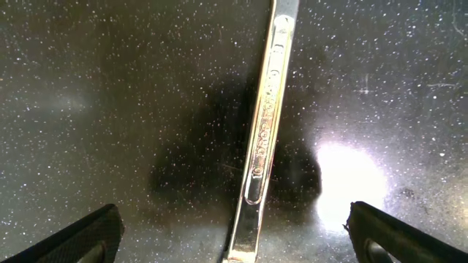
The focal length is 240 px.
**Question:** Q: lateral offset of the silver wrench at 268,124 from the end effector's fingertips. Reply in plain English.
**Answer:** 16 mm to the right or so.

